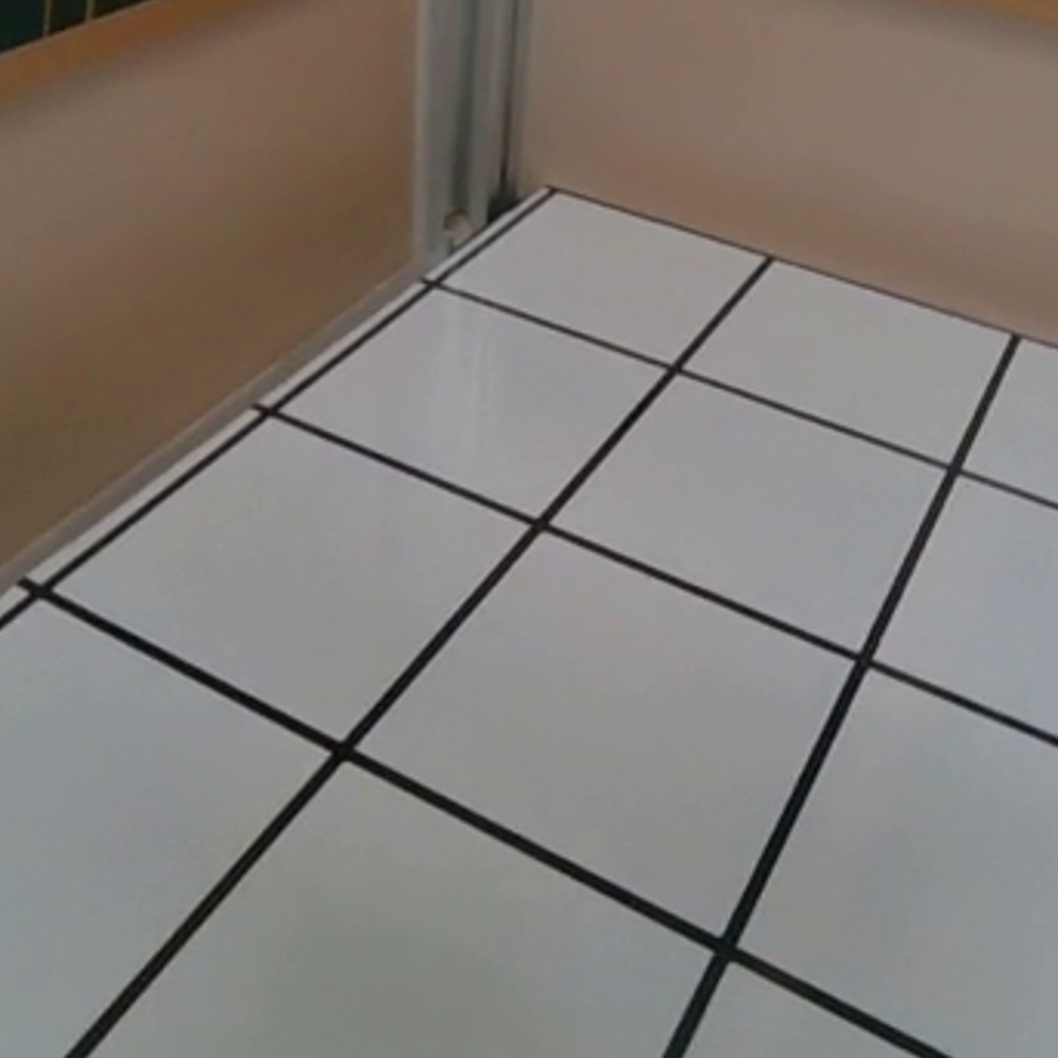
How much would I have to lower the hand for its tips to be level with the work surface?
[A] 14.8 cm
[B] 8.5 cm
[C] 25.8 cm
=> A
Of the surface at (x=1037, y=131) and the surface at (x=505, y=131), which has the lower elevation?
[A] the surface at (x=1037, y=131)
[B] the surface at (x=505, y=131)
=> B
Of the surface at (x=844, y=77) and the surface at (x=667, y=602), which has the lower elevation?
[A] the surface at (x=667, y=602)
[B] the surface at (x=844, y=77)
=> A
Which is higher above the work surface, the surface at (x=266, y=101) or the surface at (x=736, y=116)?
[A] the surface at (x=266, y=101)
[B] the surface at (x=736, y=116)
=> A
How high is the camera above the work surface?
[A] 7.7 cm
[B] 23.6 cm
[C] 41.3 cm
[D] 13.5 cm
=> B
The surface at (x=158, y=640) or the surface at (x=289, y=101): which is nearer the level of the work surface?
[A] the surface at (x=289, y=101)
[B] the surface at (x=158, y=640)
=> B
